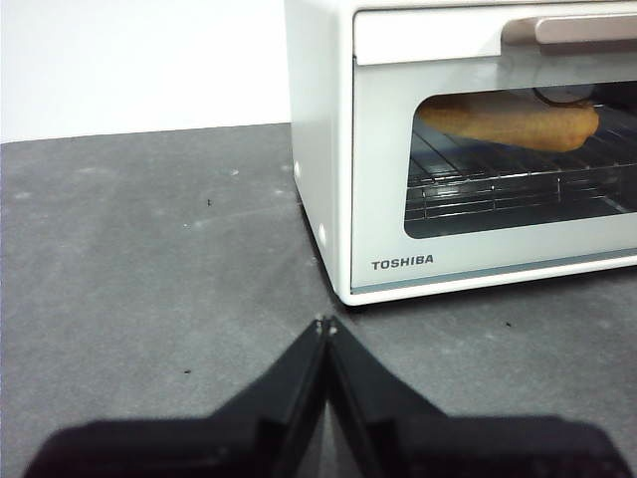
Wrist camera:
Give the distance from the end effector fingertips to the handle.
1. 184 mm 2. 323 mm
1. 184 mm
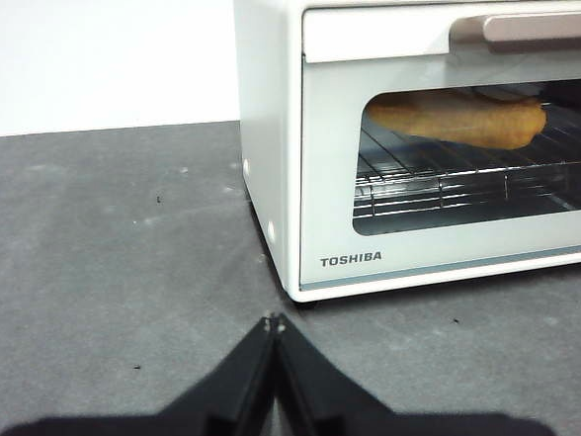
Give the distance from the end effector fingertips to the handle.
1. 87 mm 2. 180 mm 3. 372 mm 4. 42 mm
2. 180 mm
